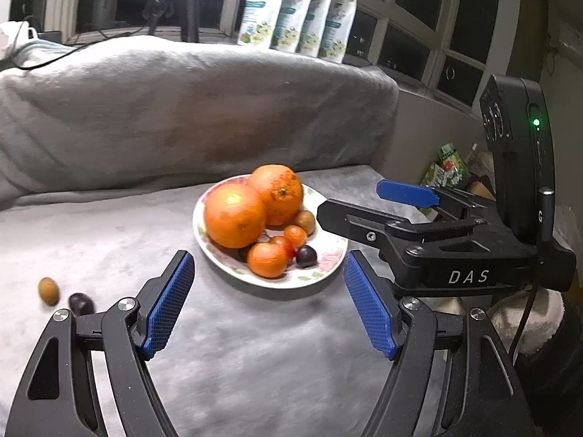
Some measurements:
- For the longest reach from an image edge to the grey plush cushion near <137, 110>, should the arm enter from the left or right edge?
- right
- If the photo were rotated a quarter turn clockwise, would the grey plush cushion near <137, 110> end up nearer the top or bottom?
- top
